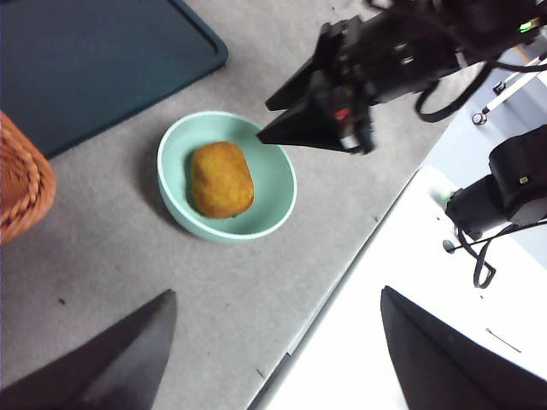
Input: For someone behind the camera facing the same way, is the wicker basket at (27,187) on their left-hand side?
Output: yes
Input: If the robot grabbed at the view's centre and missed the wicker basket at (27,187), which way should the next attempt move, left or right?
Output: left
